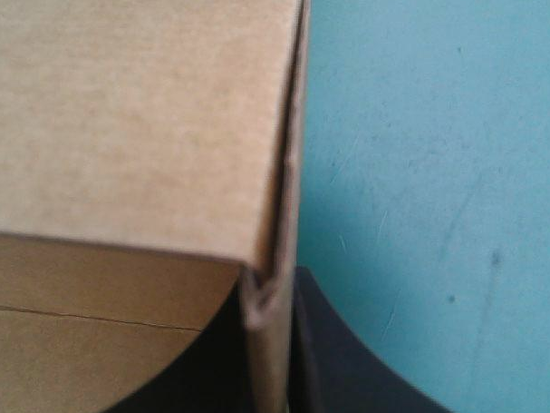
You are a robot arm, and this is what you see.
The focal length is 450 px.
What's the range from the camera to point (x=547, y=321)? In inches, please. 11.0
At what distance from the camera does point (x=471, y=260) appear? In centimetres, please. 29.0
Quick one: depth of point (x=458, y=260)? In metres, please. 0.291
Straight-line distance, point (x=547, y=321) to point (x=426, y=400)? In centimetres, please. 25.8
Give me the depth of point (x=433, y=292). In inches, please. 11.5
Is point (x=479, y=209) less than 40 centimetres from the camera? yes
